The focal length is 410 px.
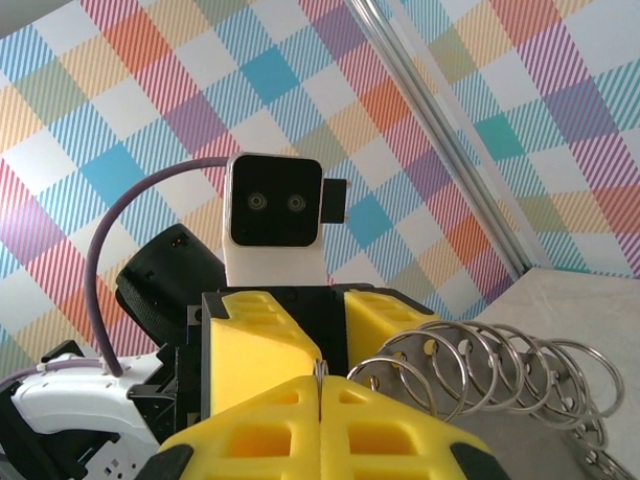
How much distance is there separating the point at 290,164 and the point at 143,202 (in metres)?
0.652

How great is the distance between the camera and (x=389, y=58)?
0.857m

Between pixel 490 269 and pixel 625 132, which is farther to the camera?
pixel 490 269

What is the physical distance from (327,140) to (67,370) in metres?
0.618

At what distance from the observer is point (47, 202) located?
711 mm

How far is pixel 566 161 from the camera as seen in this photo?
687 mm

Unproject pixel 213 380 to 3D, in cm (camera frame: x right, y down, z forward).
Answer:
(-3.1, 4.0, 11.7)

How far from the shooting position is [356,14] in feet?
2.779

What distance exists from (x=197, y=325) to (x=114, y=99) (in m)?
0.712

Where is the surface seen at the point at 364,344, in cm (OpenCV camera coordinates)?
(1.7, 3.9, 15.5)

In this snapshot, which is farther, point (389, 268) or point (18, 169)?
point (389, 268)

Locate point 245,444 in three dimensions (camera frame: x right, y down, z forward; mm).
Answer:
(-13, 36, 71)

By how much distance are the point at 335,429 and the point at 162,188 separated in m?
0.765

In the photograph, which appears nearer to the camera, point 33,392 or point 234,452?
point 234,452

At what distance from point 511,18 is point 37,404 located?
0.762 meters

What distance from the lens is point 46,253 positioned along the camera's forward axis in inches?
28.03

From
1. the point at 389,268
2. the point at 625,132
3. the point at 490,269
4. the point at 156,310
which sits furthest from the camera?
the point at 490,269

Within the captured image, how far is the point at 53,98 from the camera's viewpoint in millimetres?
711

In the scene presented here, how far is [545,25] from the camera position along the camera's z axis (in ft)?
1.894

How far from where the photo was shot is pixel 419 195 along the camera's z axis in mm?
896

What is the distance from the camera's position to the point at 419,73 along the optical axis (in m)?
0.858

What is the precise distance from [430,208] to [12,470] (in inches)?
31.60

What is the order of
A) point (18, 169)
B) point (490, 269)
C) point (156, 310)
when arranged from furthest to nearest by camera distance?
point (490, 269)
point (18, 169)
point (156, 310)
